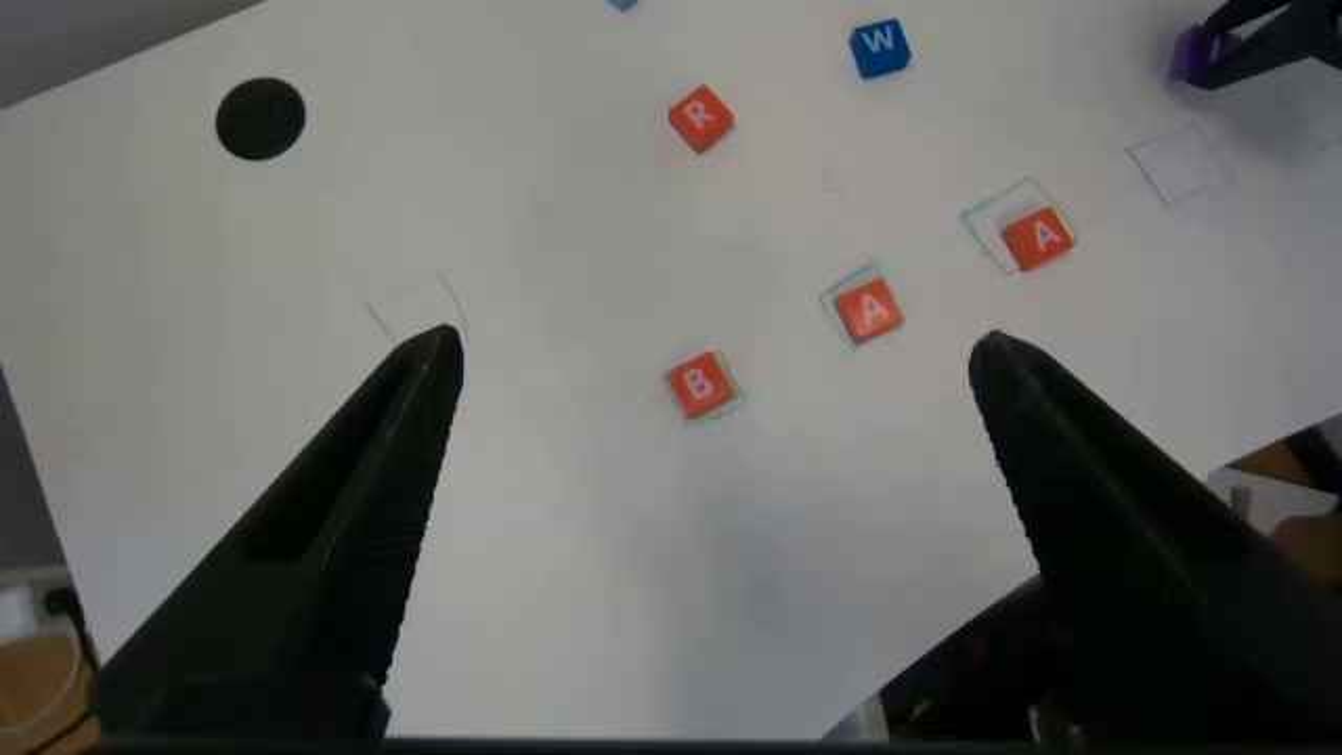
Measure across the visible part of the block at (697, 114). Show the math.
True size ≈ 3.2 cm
Endpoints: (685, 99), (717, 137)
Size in pixels = sqrt((717 - 685)^2 + (137 - 99)^2) = 50 px
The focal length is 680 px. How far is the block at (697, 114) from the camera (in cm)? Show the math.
Distance from the camera = focal length * true size / size in pixels = 680 * 3.2 / 50 = 43.5 cm
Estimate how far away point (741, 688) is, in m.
0.381
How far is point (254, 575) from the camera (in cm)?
7.2
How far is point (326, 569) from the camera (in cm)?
7.3
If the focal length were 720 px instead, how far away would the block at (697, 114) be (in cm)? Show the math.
Distance from the camera = focal length * true size / size in pixels = 720 * 3.2 / 50 = 46.1 cm
